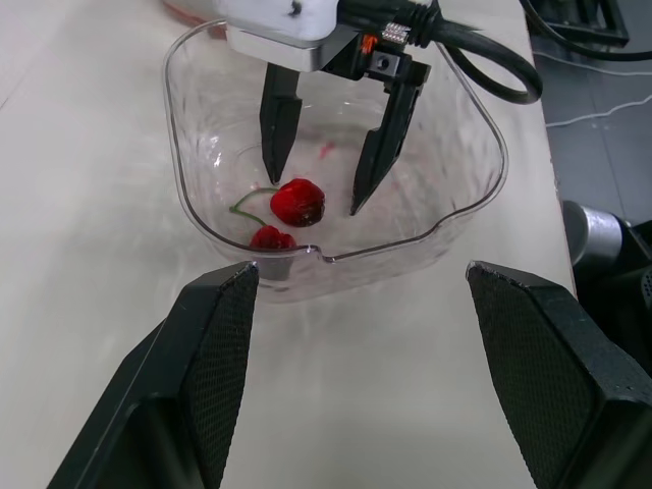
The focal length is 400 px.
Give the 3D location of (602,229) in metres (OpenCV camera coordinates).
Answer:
(0.275, -0.016, 0.401)

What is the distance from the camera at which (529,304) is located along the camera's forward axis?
0.073m

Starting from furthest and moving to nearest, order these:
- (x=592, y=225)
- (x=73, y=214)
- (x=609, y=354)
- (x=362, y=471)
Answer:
(x=592, y=225)
(x=73, y=214)
(x=362, y=471)
(x=609, y=354)

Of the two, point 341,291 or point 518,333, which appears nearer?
point 518,333

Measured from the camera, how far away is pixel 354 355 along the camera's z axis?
8.52 inches

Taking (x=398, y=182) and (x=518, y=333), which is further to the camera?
(x=398, y=182)

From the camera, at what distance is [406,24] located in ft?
0.500

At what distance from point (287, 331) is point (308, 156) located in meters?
0.124

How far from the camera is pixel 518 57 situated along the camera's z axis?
0.161m

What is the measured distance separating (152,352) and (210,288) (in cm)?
1.6

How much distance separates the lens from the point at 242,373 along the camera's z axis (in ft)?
0.283

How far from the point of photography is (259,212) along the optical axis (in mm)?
254

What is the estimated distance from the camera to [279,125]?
9.05 inches

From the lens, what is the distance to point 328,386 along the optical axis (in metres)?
0.207

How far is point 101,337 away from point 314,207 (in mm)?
136

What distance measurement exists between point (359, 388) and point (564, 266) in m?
0.156

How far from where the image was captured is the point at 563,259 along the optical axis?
0.850 ft

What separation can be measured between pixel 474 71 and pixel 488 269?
185 millimetres

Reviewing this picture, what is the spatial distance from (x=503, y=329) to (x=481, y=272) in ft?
0.057

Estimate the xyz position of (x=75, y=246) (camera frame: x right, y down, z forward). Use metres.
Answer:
(-0.149, 0.000, 0.234)

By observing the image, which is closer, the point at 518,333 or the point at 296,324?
the point at 518,333

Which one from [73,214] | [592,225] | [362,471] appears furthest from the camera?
[592,225]

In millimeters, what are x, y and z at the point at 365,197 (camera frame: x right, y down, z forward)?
(21, -28, 232)
